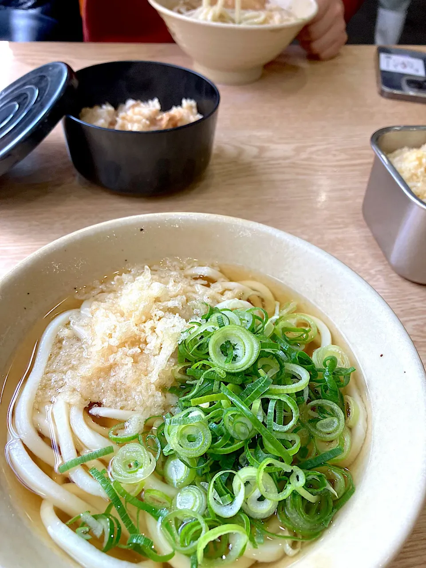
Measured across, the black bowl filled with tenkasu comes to 112 mm.
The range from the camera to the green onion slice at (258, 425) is 324 mm.
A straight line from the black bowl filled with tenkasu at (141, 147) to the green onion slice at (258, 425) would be 223 mm long.
